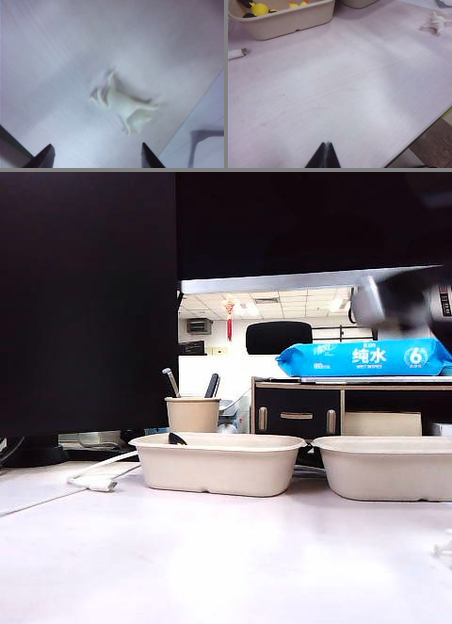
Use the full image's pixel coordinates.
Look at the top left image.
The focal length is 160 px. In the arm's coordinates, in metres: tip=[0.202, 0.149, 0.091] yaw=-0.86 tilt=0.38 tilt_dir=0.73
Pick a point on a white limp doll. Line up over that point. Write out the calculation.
White limp doll: at (122, 105)
Going straight down, the gripper lands at: (106, 109)
Error right in the image ≈ 0.016 m
Error up in the image ≈ 0.005 m
Image right, in the arm's axes = (cos(yaw), sin(yaw)) = (cos(-0.86), sin(-0.86)) = (0.652, -0.758)
Image up, in the arm's axes = (-sin(yaw), cos(yaw)) = (0.758, 0.652)
Move = error right * image right + error up * image up = 0.016 * (0.652, -0.758) + 0.005 * (0.758, 0.652) = (0.014, -0.009) m
Goal = tip + move = (0.202, 0.149) + (0.014, -0.009) = (0.216, 0.140) m
Length of the move = sqrt(0.014^2 + (-0.009)^2) = 0.017 m
Lined up before moving (within 0.02 m)? 0.017 < 0.02, so yes
